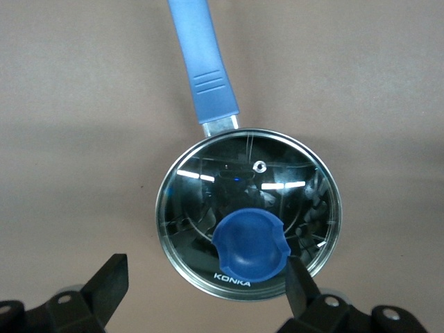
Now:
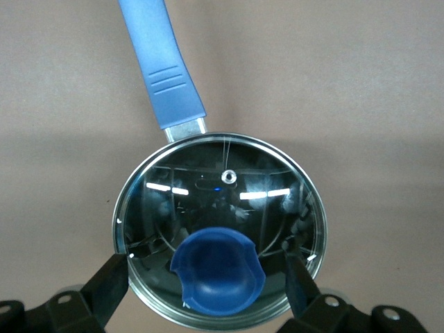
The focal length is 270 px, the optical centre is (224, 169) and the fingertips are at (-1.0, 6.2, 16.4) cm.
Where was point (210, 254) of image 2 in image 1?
[244, 230]
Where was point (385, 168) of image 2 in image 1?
[394, 163]
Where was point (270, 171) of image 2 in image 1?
[295, 164]
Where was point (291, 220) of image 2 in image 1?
[305, 209]
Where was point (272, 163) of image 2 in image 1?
[297, 157]
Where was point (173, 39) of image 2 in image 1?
[217, 48]
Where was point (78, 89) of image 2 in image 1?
[119, 85]
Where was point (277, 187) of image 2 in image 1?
[301, 177]
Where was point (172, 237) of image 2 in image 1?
[200, 218]
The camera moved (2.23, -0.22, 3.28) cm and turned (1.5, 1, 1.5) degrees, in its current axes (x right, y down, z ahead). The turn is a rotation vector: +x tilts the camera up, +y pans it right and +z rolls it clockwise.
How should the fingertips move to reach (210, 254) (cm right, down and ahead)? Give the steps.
In image 1: (244, 230)
Lens distortion: small
With the camera's turn undone = (244, 230) rotated by (-1.5, -1, -1.5) degrees = (241, 237)
Parallax in x = 241 - 210 = 31 px
Pixels from centre = 241 - 224 = 17 px
Depth = (focal length · move right - pixels from centre · move ahead) / parallax = (270 · 2.23 - 17 · 3.28) / 31 = (602.1 - 55.76) / 31 = 546.34 / 31 = 17.6 cm
Right of the camera = (x - centre x) · depth / focal length = (210 - 224) · 17.6 / 270 = -0.9 cm
Down from the camera = (y - centre y) · depth / focal length = (254 - 169) · 17.6 / 270 = 5.5 cm
Offset = (right, down, depth) - fingertips = (-0.9, 5.5, 17.6) - (-1.0, 6.2, 16.4) = (0.1, -0.7, 1.2) cm
Between the fingers? maybe
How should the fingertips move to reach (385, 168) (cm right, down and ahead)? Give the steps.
In image 1: (394, 163)
Lens distortion: small
With the camera's turn undone = (394, 163) rotated by (-1.5, -1, -1.5) degrees = (387, 166)
Parallax in x = 387 - 385 = 2 px, too small to triangulate
Depth by eye ≈ 29.2 cm
Right of the camera ≈ 17.6 cm
Down from the camera ≈ -0.1 cm
Offset = (right, down, depth) - fingertips = (17.6, -0.1, 29.2) - (-1.0, 6.2, 16.4) = (18.6, -6.3, 12.8) cm
Between the fingers? no
